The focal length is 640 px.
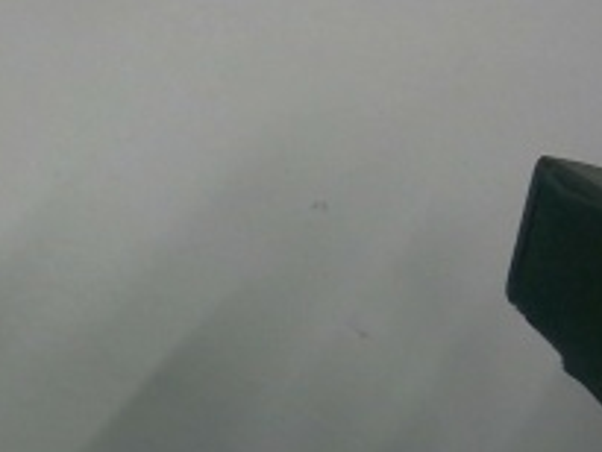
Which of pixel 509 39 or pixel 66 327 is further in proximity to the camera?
pixel 509 39

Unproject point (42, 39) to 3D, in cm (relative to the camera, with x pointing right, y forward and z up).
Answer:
(-7.2, 16.7, 5.2)

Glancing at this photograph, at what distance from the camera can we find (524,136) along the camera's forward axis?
0.154 meters

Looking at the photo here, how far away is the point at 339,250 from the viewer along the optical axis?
0.452 ft

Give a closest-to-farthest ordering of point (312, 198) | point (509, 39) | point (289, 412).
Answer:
1. point (289, 412)
2. point (312, 198)
3. point (509, 39)

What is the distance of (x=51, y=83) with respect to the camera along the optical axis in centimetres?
16.0

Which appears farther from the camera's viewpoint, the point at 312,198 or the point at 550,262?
the point at 312,198

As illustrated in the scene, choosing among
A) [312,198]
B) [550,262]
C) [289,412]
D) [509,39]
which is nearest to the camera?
[550,262]

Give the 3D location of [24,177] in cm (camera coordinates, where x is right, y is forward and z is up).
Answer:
(-6.6, 14.5, 1.2)

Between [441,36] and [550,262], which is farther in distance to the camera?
[441,36]

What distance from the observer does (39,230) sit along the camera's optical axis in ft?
0.451

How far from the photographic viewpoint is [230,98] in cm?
15.8

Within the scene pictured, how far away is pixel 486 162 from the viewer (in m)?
0.150

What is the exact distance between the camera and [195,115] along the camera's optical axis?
0.508 feet

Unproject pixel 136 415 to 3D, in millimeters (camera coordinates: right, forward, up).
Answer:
(-31, 119, -36)

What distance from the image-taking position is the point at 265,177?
147mm

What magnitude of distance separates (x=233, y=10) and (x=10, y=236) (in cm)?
8.6

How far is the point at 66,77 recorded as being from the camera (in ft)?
0.526

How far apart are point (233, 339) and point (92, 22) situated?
0.333ft

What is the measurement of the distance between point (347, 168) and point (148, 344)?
0.195 feet

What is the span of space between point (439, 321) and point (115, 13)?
0.118m

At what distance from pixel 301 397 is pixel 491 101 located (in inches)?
3.30

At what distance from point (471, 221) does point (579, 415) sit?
4.1 centimetres
